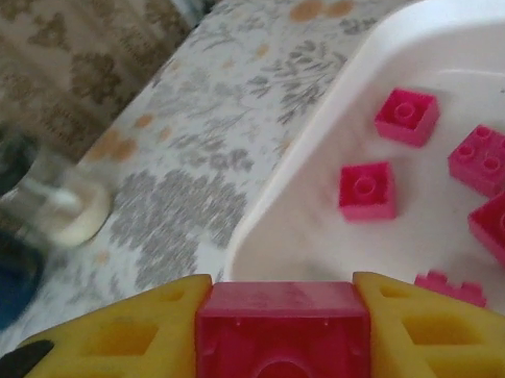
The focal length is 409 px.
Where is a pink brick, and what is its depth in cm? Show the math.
Location: (284, 317)
Edge pixels: (196, 336), (369, 336)
Span in the image = 369 - 196 = 173 px
True span ~ 3.0 cm
Distance from the camera = focal length * true span / span in the image = 409 * 3.0 / 173 = 7.1 cm
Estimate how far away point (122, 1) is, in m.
0.521
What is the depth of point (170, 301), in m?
0.077
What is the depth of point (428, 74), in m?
0.300
